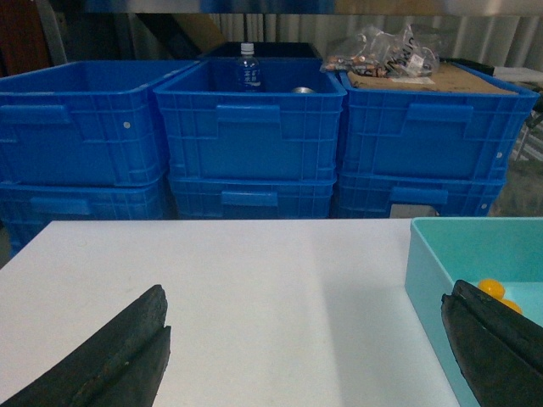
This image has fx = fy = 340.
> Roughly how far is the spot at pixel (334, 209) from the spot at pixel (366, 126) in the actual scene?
~190 mm
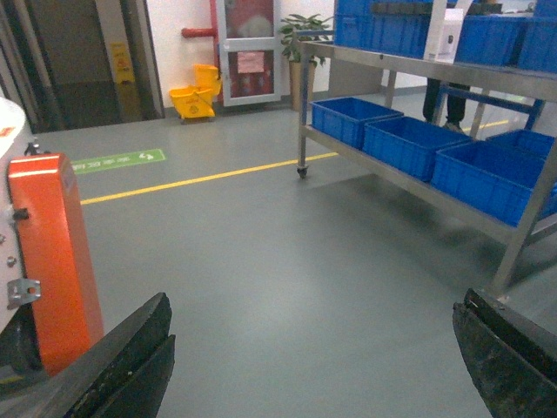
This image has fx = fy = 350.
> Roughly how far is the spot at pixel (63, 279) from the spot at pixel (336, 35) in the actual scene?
~2002 mm
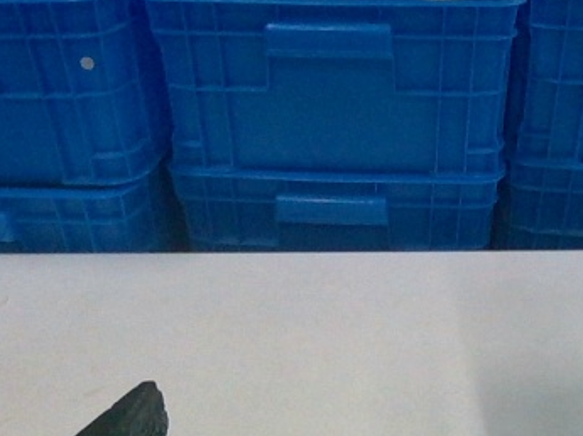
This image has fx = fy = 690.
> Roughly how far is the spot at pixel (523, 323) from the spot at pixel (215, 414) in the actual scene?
~234 mm
